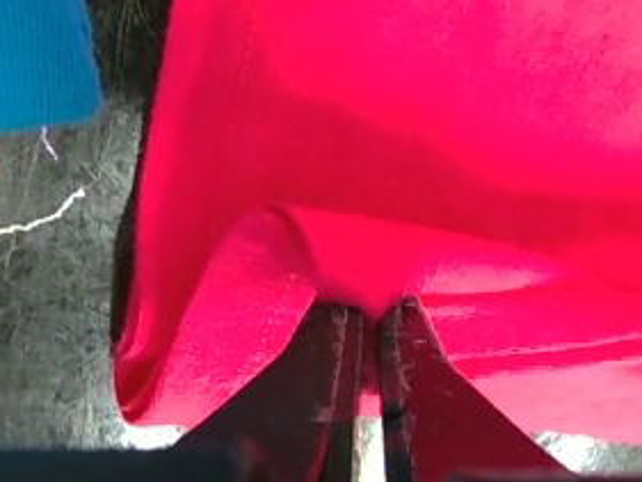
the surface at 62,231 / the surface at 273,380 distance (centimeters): 8.1
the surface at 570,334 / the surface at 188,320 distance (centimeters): 9.1
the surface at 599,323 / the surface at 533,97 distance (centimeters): 6.1
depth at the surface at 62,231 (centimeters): 16.6
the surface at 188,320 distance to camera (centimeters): 16.7
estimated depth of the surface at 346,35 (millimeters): 161
